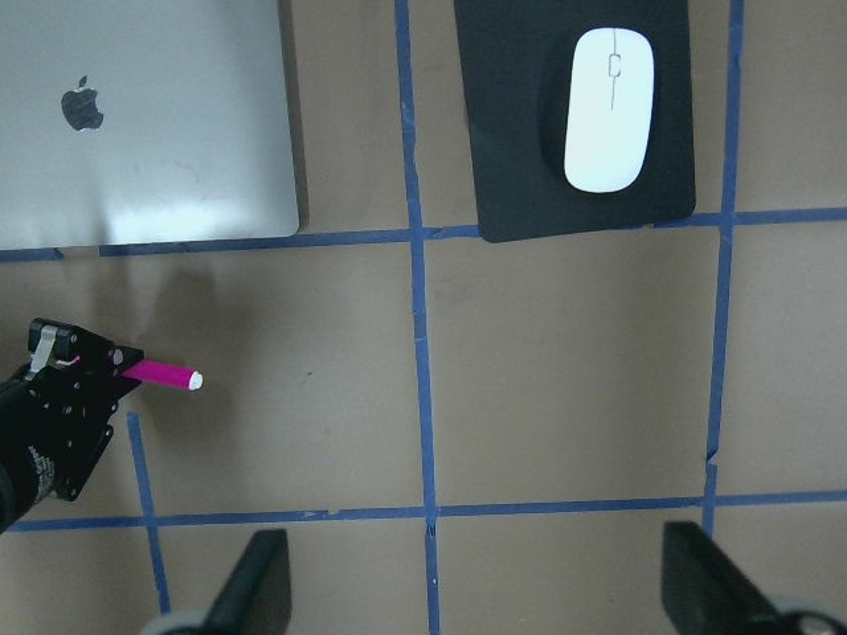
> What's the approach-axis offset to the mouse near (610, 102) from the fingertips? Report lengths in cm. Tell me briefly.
About 29.4cm.
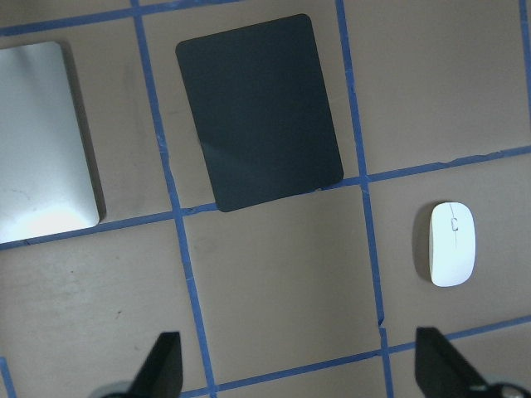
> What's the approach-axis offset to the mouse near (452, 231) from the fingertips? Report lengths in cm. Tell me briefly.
About 33.3cm.
